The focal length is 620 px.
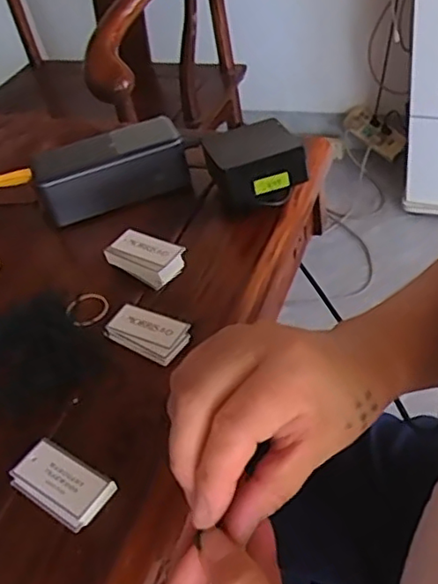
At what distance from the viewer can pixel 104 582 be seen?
32.2 cm

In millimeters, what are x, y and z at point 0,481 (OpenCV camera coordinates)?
(-128, 111, 372)

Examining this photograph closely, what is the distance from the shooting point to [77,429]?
390mm

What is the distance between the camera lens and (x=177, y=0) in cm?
135.6

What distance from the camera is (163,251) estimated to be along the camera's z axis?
0.469 metres

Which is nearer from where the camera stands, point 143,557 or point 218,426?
point 218,426

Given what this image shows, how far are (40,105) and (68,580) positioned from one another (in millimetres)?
1326

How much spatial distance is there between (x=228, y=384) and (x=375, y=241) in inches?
55.15

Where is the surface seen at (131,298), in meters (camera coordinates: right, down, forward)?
(-0.065, 0.004, 0.466)

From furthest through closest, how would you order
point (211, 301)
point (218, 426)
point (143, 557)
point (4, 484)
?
point (211, 301) > point (4, 484) > point (143, 557) > point (218, 426)

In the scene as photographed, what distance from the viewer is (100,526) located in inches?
13.47

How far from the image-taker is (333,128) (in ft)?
6.170

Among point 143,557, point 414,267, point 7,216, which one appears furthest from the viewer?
point 414,267

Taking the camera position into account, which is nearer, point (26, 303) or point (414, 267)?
point (26, 303)

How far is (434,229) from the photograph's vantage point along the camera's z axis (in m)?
1.583

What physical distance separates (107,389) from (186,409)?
0.168 meters

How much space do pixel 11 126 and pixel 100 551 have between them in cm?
51.8

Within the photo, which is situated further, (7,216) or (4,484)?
(7,216)

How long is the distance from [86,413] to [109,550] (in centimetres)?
9.3

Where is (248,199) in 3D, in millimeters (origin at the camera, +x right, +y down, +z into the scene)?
(24, -75, 495)

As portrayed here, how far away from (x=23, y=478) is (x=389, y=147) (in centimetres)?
156.9

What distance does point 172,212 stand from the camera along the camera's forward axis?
0.532 metres

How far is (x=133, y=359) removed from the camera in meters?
0.427
